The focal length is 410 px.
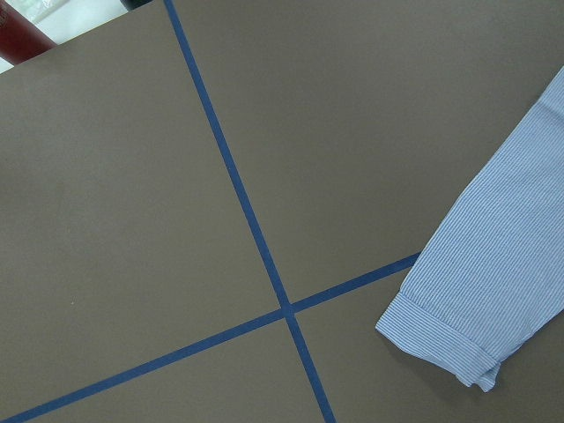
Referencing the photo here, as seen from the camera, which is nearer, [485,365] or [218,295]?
[485,365]

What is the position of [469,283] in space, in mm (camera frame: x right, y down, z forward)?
(180, 67, 396)

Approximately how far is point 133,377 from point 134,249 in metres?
0.135

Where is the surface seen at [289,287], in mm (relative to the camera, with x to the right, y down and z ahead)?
(7, 76, 424)

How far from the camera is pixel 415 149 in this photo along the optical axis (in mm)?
428

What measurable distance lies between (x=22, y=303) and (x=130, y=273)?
13.2 cm

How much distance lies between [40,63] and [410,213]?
0.477m

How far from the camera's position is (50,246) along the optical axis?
466 mm

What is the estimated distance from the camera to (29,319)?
17.96 inches

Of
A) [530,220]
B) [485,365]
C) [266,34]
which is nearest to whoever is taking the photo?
[485,365]

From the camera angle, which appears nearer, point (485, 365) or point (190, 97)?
point (485, 365)

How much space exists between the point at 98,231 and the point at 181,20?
267 millimetres

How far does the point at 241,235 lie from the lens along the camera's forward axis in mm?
439

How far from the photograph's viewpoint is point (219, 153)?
0.456 meters

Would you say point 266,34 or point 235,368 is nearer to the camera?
point 235,368

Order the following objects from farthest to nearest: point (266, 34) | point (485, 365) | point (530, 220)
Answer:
point (266, 34)
point (530, 220)
point (485, 365)

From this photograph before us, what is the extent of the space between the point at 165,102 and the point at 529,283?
428mm

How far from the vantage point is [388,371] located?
398 millimetres

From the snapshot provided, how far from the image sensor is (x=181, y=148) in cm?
46.3

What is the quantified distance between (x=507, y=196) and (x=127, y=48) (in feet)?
1.499

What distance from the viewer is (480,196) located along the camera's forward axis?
0.411m

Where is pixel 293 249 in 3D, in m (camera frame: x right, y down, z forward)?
(0.011, 0.038, 0.429)

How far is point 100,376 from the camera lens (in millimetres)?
435
